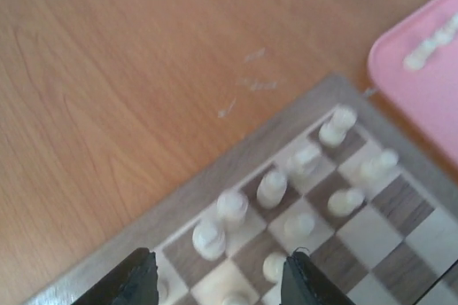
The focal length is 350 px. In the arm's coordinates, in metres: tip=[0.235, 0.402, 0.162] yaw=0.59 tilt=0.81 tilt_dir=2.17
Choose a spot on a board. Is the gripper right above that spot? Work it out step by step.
Board: at (417, 245)
Going straight down, the gripper lands at: (225, 275)
Gap right in the image: about 0.120 m
Gap up in the image: about 0.019 m
Image right, in the arm's axes = (cos(yaw), sin(yaw)) = (cos(0.59), sin(0.59)) = (0.831, 0.556)
Image up, in the arm's axes = (-sin(yaw), cos(yaw)) = (-0.556, 0.831)
Move = gap right * image right + gap up * image up = 0.120 * (0.831, 0.556) + 0.019 * (-0.556, 0.831) = (0.089, 0.083) m
Goal = tip + move = (0.235, 0.402) + (0.089, 0.083) = (0.324, 0.485) m
Length of the move = sqrt(0.089^2 + 0.083^2) = 0.122 m
Lined up (within 0.02 m)? 0.122 >= 0.02, so no
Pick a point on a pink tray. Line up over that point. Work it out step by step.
Pink tray: at (451, 98)
Going straight down, the gripper lands at: (225, 275)
Gap right in the image: about 0.178 m
Gap up in the image: about 0.132 m
Image right, in the arm's axes = (cos(yaw), sin(yaw)) = (cos(0.59), sin(0.59)) = (0.831, 0.556)
Image up, in the arm's axes = (-sin(yaw), cos(yaw)) = (-0.556, 0.831)
Move = gap right * image right + gap up * image up = 0.178 * (0.831, 0.556) + 0.132 * (-0.556, 0.831) = (0.075, 0.209) m
Goal = tip + move = (0.235, 0.402) + (0.075, 0.209) = (0.310, 0.611) m
Length of the move = sqrt(0.075^2 + 0.209^2) = 0.222 m
Already lined up (within 0.02 m)? 0.222 >= 0.02, so no
